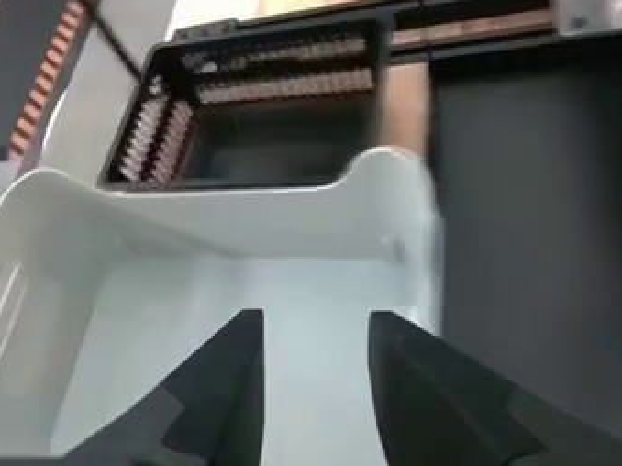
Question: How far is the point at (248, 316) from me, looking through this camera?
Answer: 10.3 centimeters

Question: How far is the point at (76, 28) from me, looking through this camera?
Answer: 206.5 centimeters

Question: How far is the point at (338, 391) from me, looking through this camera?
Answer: 30.0 centimeters

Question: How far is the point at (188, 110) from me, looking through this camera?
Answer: 39.6 centimeters

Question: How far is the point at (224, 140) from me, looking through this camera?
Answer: 41.0 centimeters

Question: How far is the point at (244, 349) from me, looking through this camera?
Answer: 8.6 centimeters

